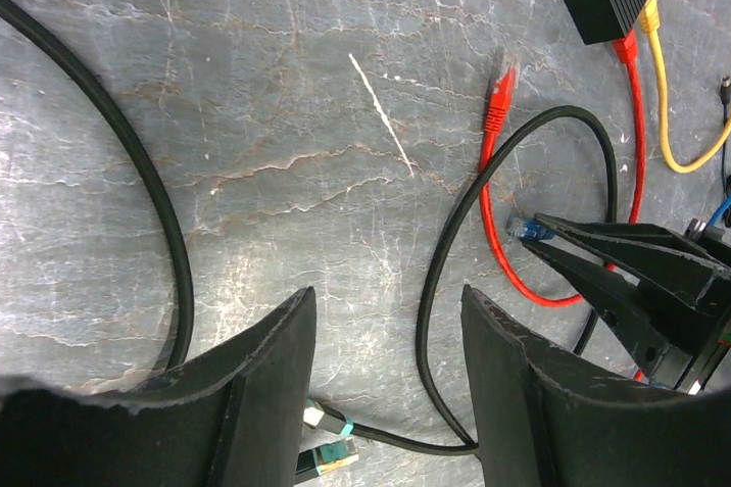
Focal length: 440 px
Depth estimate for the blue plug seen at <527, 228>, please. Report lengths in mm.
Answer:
294
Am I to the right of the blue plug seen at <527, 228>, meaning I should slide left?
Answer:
no
